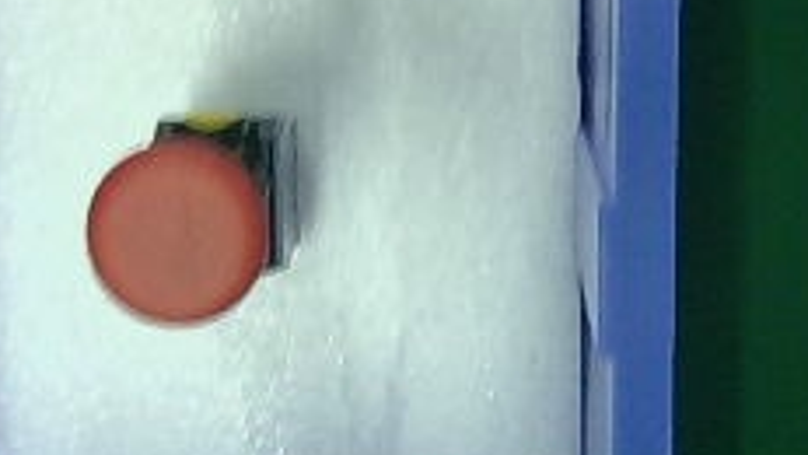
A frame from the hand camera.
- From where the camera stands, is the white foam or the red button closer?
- The red button.
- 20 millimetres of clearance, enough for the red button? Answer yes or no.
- No.
